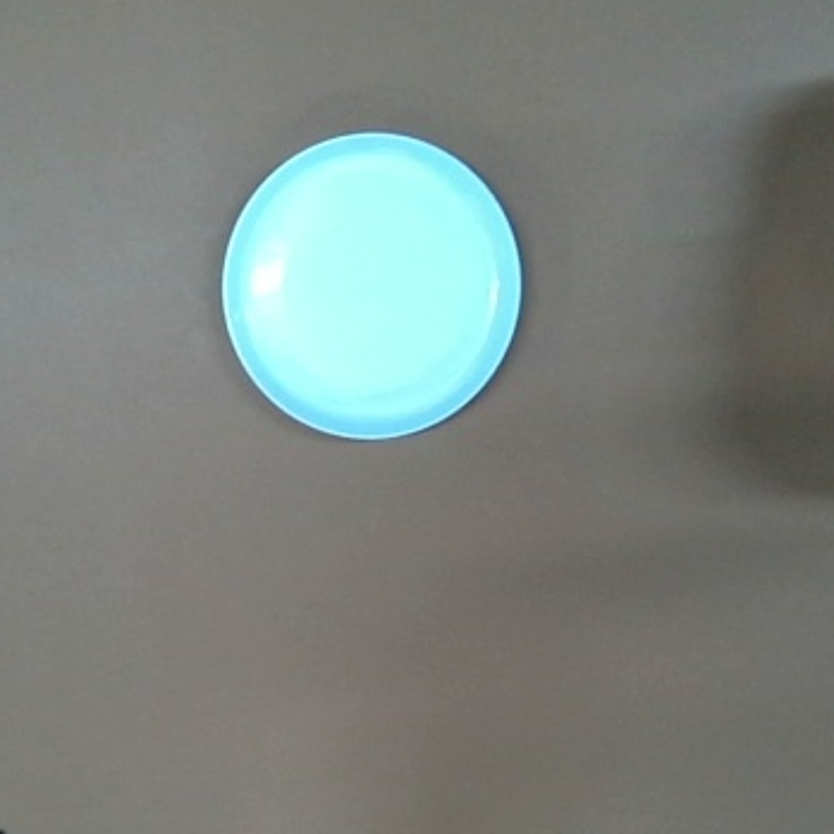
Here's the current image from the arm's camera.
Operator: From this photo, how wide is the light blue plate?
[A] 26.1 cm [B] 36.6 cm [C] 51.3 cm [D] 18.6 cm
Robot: [D] 18.6 cm
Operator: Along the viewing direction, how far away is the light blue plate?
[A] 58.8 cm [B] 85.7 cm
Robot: [A] 58.8 cm
